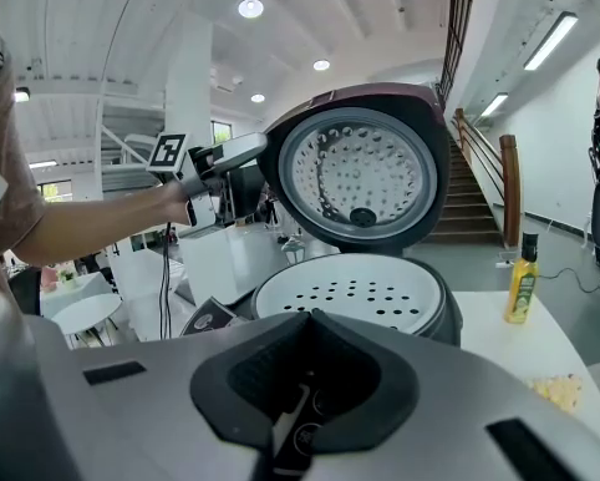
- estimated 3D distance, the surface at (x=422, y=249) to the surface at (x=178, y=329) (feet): 8.7
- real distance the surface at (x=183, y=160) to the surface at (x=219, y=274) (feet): 3.9
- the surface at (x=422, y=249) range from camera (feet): 6.6
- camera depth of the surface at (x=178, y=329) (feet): 4.6
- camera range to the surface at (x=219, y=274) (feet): 4.2
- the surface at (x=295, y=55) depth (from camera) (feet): 15.6
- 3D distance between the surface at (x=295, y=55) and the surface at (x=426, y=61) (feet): 14.4
